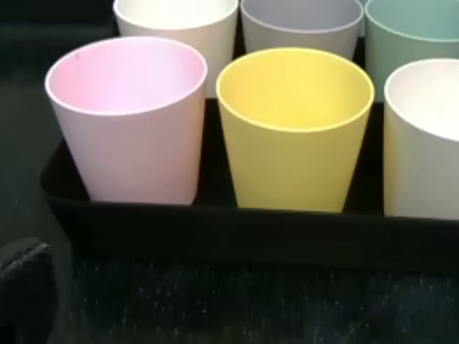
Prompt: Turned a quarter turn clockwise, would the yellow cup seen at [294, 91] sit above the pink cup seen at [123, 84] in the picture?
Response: No

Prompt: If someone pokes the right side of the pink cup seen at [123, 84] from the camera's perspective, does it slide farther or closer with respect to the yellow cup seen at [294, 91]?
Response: Farther

